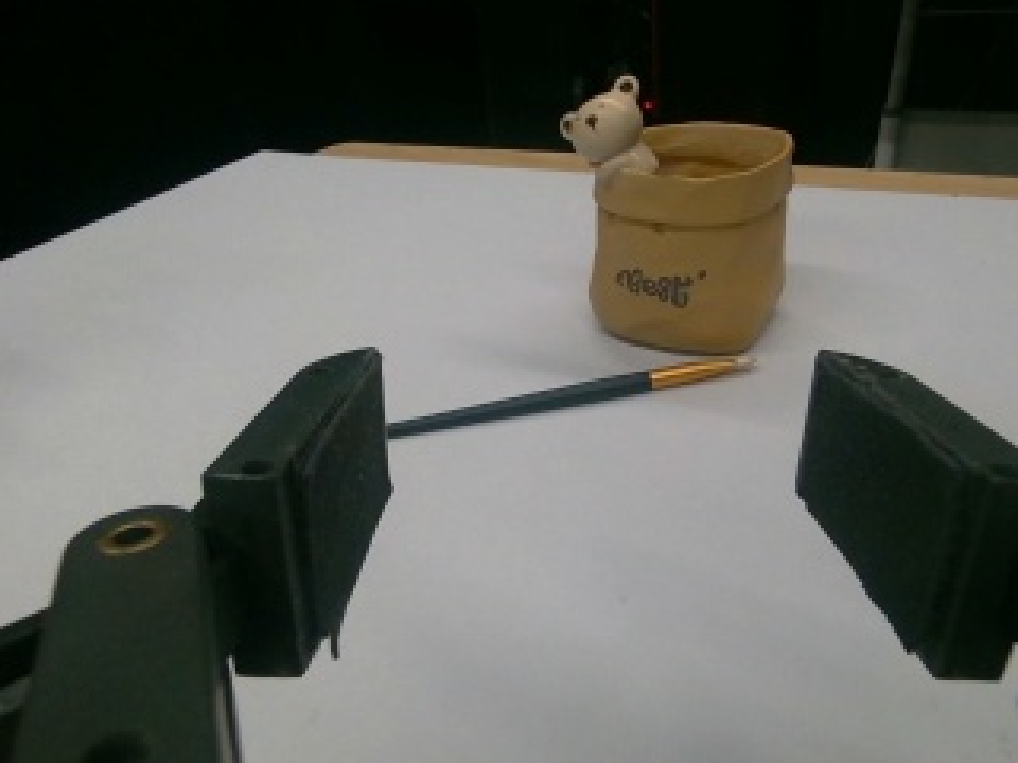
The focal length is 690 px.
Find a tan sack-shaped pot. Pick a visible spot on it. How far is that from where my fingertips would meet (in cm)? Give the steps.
Where the fingertips would meet: pixel (594, 421), depth ≈ 11.2 cm
Tan sack-shaped pot: pixel (691, 236), depth ≈ 25.9 cm
Ahead = object depth - fingertip depth = 25.9 - 11.2 = 14.7 cm
Right of the fingertips ≈ 4.8 cm
Down from the fingertips ≈ -6.1 cm
Distance = √(ahead² + right² + down²) = √(14.7² + 4.8² + (-6.1)²) = 16.6 cm
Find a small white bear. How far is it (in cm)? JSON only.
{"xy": [606, 125], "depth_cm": 25.7}
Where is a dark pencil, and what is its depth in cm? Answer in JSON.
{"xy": [567, 395], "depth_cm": 27.4}
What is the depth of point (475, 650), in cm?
19.1
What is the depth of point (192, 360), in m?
0.349
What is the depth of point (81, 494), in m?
0.270
